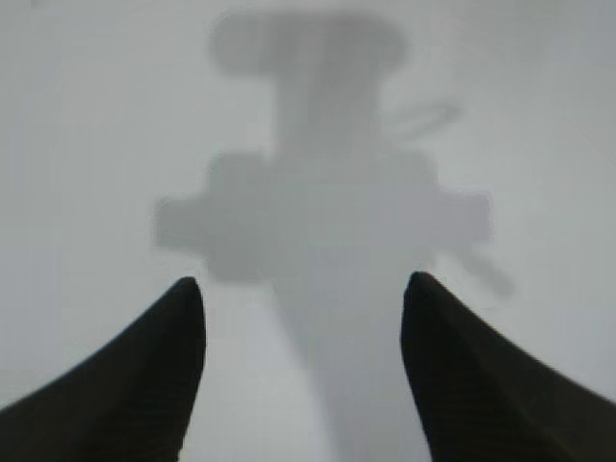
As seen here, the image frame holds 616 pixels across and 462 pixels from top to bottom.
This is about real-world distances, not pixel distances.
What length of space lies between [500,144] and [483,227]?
0.119 ft

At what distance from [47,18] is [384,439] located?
21.6 centimetres

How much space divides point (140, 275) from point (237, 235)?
39mm

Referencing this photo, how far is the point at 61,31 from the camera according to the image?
198 millimetres

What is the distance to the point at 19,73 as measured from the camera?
193mm

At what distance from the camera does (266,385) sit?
0.577 ft

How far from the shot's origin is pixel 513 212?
19.3 centimetres

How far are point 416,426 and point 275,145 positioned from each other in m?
0.12

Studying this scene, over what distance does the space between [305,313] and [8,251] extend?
11.4 centimetres

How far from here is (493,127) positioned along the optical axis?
0.20m

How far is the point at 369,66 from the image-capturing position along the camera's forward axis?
202 mm

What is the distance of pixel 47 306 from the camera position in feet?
0.58

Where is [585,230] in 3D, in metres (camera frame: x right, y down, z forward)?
(0.112, 0.007, 0.194)

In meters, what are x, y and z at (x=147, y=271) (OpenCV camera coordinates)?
(-0.062, 0.022, 0.180)

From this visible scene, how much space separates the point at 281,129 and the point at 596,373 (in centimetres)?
15.6

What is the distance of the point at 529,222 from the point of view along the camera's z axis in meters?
0.19

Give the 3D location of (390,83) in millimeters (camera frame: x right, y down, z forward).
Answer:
(34, -55, 201)

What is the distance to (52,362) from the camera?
173mm
